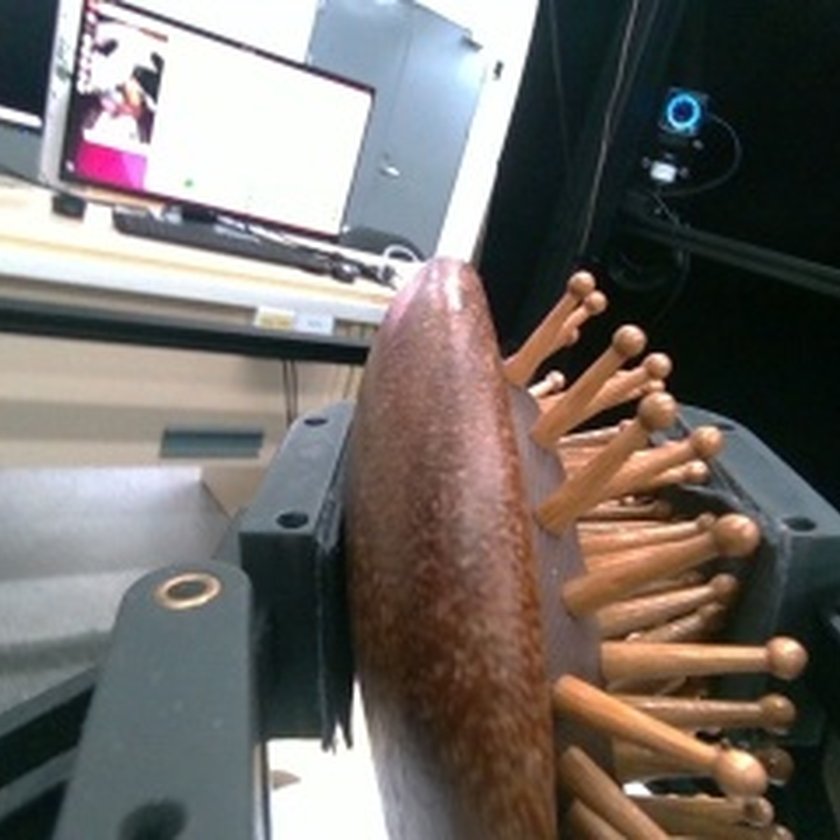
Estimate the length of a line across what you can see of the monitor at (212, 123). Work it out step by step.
Actual size ≈ 60.0 cm
Endpoints: (70, 87), (354, 160)
Size in pixels = √((354 − 70)² + (160 − 87)²) = 293 px
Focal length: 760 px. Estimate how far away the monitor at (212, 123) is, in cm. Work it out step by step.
Distance = focal length × actual size ÷ size in pixels = 760 × 60.0 ÷ 293 = 155.6 cm
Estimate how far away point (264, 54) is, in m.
1.572
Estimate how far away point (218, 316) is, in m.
1.366
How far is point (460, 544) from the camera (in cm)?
7.3
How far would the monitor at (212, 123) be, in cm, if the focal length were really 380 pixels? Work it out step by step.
Distance = focal length × actual size ÷ size in pixels = 380 × 60.0 ÷ 293 = 77.8 cm
